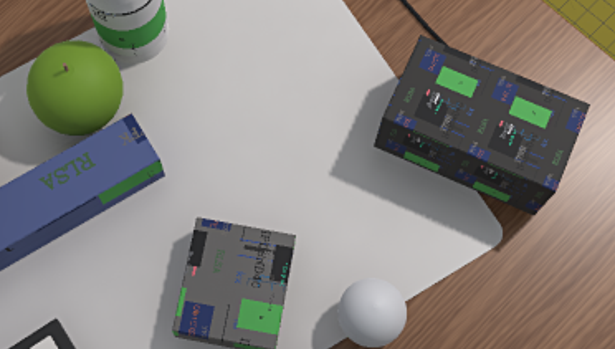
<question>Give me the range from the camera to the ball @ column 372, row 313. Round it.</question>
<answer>About 69 centimeters from the camera.</answer>
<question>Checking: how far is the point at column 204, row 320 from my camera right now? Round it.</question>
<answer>It's 70 centimeters away.</answer>
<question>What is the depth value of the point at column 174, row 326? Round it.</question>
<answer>It's 70 centimeters away.</answer>
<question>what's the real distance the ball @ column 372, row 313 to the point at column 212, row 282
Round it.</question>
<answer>That's roughly 11 centimeters.</answer>
